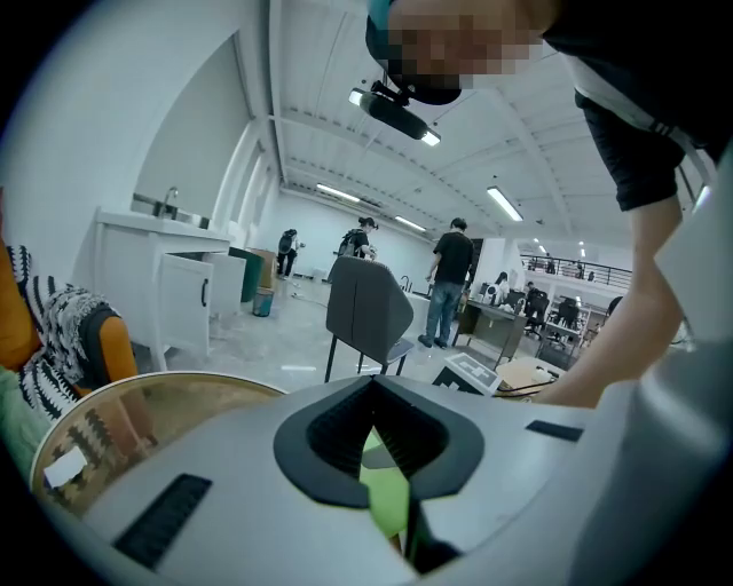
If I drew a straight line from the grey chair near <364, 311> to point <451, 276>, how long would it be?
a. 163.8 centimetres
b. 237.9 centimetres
a.
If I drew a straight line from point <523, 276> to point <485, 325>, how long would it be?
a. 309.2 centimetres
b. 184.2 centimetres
a.
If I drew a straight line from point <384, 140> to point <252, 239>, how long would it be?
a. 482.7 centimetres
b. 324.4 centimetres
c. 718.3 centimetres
b.
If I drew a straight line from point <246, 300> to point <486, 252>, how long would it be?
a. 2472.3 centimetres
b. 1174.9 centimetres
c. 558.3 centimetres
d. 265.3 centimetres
c.
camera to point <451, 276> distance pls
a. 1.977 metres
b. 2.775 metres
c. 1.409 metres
a.
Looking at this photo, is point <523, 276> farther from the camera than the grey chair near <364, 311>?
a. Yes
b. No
a.
